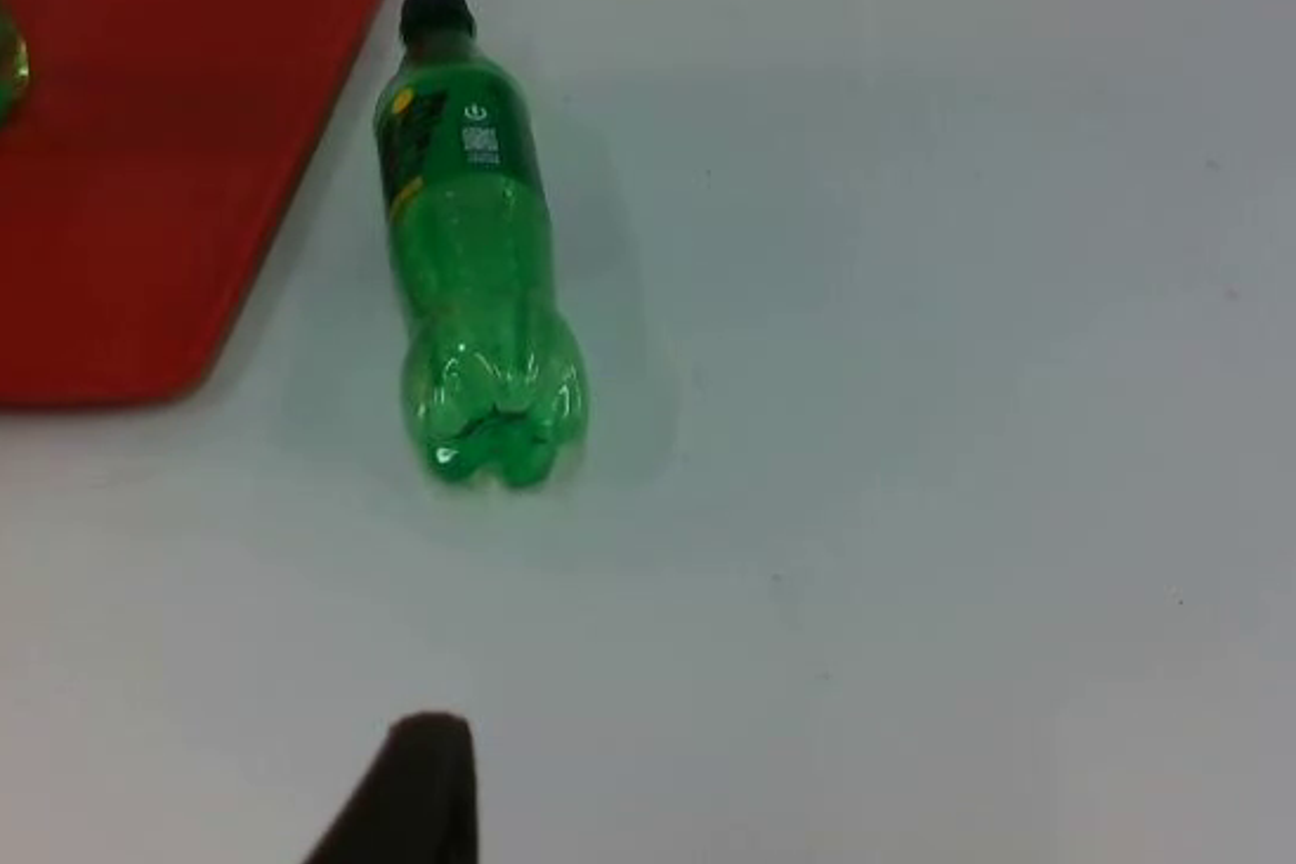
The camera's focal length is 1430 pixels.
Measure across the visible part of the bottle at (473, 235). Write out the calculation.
Actual size ≈ 5.7 cm
Edge pixels: (391, 246), (551, 226)
Apparent size = √((551 - 391)² + (246 - 226)²) = 161 px
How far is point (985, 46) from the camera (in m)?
0.642
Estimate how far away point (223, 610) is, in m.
0.457
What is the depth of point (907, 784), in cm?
41.6
